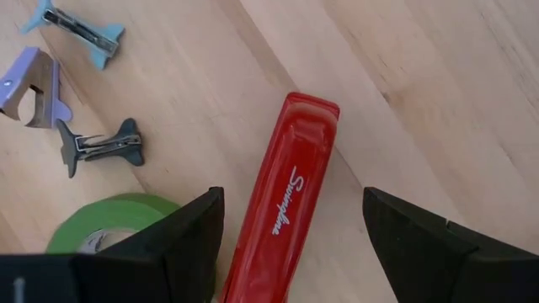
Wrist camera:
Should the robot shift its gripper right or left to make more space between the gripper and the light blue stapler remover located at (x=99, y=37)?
right
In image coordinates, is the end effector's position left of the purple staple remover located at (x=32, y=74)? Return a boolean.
false
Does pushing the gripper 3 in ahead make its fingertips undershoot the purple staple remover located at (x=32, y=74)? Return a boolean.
true
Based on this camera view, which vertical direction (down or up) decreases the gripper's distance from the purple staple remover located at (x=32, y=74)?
up
